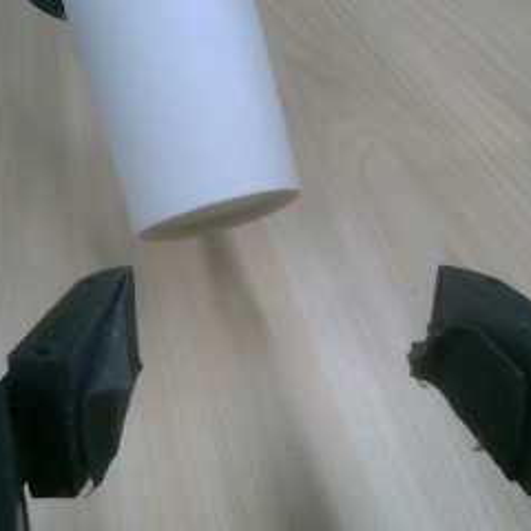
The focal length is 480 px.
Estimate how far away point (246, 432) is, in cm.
15.8
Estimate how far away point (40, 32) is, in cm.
31.0
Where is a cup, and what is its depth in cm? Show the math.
Location: (186, 109)
Opposite edges: (104, 125), (274, 82)
Span in pixels = sqrt((274 - 104)^2 + (125 - 82)^2) = 175 px
Physical span ≈ 5.0 cm
Distance from the camera = focal length * physical span / span in pixels = 480 * 5.0 / 175 = 13.7 cm
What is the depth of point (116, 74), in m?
0.130
